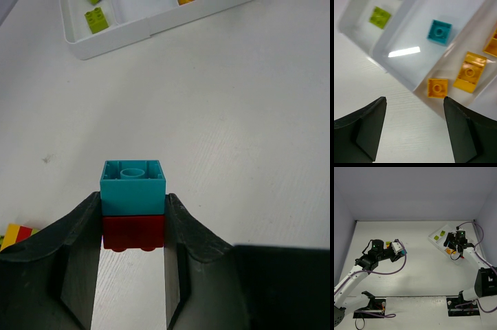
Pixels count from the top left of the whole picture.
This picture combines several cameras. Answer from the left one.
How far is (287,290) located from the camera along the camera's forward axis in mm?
32

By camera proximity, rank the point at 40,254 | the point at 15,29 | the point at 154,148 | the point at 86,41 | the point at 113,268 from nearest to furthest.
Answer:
the point at 40,254
the point at 113,268
the point at 154,148
the point at 86,41
the point at 15,29

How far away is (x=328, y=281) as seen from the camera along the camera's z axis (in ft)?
0.108

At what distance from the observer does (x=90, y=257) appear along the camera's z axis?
10.7 cm

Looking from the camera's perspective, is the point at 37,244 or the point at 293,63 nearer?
the point at 37,244

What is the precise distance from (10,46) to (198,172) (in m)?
0.433

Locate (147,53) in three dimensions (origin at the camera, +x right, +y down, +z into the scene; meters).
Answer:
(-0.029, -0.183, 0.443)

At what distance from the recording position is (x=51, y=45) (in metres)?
0.477

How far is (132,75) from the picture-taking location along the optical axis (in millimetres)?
434

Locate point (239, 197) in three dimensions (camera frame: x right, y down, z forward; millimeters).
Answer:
(96, 43, 358)

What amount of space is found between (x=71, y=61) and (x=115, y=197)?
1.358ft

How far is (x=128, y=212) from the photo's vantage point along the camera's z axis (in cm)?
12.9

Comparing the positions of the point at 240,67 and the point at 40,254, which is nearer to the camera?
the point at 40,254

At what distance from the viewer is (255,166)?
0.367 meters

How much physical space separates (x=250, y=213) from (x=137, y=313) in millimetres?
190

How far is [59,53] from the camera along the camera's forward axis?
469 millimetres

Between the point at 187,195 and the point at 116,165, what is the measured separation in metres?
0.230

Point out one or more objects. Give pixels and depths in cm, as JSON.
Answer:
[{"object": "teal brick", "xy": [133, 185], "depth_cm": 12.5}, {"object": "red brick", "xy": [133, 232], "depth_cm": 13.2}]
